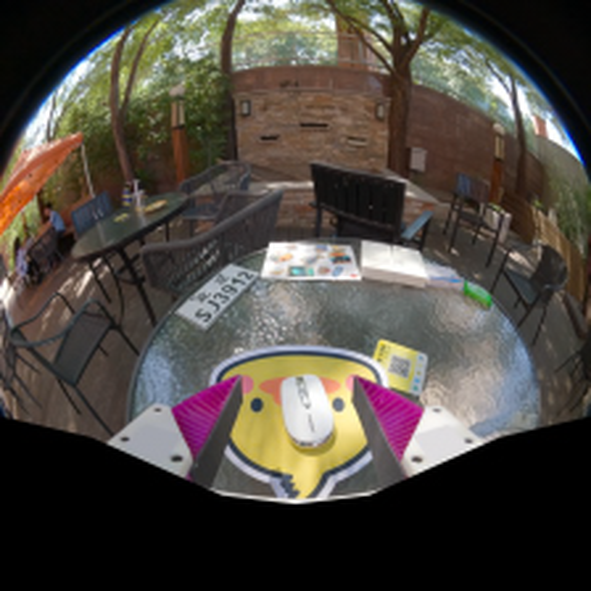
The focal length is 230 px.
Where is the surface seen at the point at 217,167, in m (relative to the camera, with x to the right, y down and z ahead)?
(-0.721, -1.173, 1.811)

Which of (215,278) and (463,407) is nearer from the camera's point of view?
(463,407)

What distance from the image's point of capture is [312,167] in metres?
0.971

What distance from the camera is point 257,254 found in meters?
0.547

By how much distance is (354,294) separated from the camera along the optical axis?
0.437 meters

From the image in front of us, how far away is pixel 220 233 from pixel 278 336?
0.430 meters

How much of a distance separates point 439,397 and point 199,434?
32.2cm

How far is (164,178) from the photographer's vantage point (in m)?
3.147

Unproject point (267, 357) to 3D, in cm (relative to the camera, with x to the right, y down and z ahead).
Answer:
(-4.1, 9.2, 32.8)

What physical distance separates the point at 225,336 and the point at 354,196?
0.844 metres

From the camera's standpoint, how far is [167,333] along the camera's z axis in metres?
0.357

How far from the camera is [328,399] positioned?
0.276 metres

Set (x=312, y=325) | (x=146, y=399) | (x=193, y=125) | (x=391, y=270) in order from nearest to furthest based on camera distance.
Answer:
(x=146, y=399) < (x=312, y=325) < (x=391, y=270) < (x=193, y=125)

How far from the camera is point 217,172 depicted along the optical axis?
188.9 cm

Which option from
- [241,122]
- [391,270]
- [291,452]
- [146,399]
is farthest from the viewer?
[241,122]

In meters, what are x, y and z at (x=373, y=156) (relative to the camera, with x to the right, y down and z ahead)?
(1.336, -2.373, 3.302)

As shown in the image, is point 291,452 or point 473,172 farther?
point 473,172

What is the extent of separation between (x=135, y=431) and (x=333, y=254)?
1.724ft

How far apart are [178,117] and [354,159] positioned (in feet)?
9.575

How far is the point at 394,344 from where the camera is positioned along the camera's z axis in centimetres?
34.4

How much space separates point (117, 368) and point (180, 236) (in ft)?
5.477

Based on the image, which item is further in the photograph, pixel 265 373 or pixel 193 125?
pixel 193 125

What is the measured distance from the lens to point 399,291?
44.3 cm
